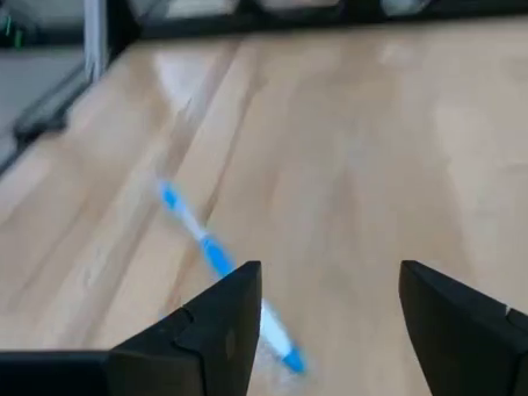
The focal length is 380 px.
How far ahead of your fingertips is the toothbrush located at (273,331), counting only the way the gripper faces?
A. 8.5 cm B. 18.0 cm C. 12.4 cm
A

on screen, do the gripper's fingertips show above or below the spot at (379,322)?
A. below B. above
B

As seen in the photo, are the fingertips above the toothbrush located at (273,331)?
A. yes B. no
A

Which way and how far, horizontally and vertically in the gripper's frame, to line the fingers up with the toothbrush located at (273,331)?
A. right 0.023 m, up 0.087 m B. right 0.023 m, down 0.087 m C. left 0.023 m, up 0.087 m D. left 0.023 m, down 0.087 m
D

